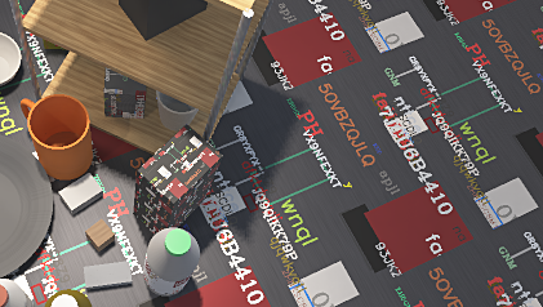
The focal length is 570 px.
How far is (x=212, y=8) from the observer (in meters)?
0.767

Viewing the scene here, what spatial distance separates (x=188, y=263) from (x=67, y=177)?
26.5cm

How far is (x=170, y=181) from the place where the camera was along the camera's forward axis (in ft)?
2.240

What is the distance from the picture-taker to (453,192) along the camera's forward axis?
0.982m

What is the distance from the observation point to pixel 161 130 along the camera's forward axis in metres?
0.889

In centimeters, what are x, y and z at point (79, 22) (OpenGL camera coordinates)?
(-24.2, 16.6, -71.1)

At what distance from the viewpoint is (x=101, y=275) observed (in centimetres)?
76.8

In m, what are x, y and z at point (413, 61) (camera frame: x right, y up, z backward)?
(0.236, 0.155, -1.068)

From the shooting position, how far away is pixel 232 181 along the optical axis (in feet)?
2.935

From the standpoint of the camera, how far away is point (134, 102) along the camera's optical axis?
0.840 metres

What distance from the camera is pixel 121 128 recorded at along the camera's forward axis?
87.4 cm

